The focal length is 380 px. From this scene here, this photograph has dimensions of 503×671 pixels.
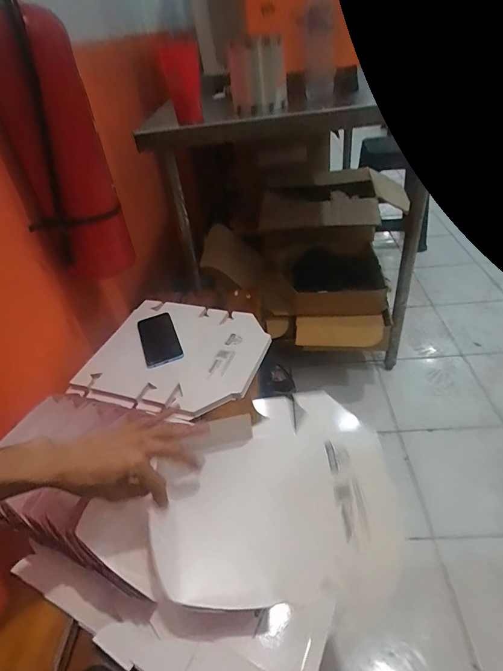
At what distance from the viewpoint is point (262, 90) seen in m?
0.805

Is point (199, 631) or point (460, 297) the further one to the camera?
point (460, 297)

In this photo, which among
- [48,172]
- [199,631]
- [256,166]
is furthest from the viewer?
[256,166]

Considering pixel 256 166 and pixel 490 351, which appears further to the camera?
pixel 256 166

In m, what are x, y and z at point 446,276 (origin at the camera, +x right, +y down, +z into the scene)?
(0.837, -0.256, 1.656)

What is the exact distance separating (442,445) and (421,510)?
208mm

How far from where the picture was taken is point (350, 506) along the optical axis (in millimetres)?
496

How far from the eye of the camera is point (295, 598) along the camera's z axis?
1.453 feet

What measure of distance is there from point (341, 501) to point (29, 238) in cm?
69.9

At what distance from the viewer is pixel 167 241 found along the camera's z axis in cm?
117.9

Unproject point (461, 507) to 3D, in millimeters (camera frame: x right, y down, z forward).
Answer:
(522, 429, 959)

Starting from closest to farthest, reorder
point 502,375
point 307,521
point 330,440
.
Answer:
point 307,521 < point 330,440 < point 502,375

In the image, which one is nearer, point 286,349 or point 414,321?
point 286,349

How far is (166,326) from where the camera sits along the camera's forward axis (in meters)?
0.850

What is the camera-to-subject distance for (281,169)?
166.9 cm

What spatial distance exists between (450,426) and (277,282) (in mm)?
686

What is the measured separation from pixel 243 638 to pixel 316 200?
48.11 inches

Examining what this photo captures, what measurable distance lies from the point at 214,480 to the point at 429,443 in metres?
0.815

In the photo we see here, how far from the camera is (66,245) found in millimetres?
780

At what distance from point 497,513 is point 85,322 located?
1.142 meters

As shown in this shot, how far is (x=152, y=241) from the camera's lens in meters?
1.164

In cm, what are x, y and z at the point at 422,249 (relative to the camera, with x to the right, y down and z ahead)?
(80.6, -40.5, 181.3)

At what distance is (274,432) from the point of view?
535 mm
